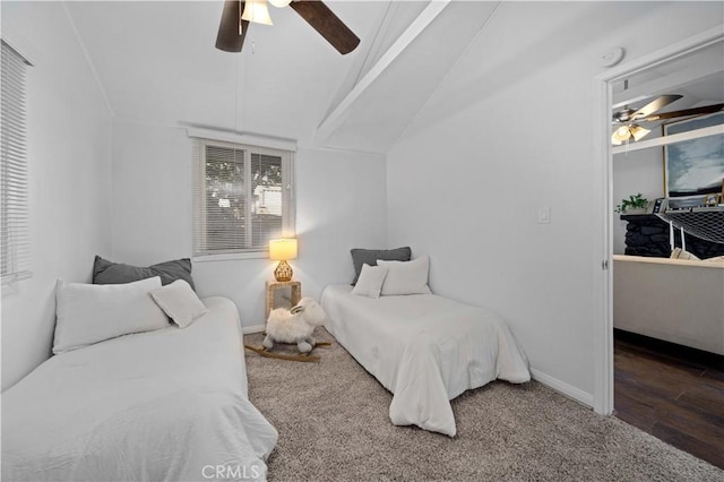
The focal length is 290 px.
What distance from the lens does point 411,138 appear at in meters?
3.48

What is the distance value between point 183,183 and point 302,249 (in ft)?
4.61

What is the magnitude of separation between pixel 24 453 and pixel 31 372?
2.45ft

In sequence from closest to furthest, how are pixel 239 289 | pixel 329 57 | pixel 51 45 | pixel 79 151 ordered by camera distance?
pixel 51 45 → pixel 79 151 → pixel 329 57 → pixel 239 289

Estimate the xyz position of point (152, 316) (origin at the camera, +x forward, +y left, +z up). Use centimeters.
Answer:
(190, 138, -50)

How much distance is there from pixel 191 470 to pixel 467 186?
105 inches

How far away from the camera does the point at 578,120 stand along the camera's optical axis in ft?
6.09

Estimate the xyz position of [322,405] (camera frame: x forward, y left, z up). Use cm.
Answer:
(186, 25, -106)

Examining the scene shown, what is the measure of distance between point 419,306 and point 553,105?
1.79 meters

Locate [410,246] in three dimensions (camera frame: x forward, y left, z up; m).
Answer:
(3.56, -0.60, -0.06)

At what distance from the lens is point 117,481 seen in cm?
98

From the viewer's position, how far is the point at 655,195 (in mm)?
4137

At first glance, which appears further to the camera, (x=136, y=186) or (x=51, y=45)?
(x=136, y=186)

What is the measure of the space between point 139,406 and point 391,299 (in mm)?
2019

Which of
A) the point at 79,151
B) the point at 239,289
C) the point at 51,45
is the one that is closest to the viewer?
the point at 51,45

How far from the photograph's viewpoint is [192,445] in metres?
1.06

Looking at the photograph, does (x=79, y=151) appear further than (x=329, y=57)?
No

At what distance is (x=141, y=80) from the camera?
2.47 m

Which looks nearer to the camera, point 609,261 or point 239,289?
point 609,261

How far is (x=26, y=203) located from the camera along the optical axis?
56.2 inches

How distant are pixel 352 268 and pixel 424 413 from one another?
2.26 meters

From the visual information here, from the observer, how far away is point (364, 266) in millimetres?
3088

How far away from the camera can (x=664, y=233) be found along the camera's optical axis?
13.1 feet
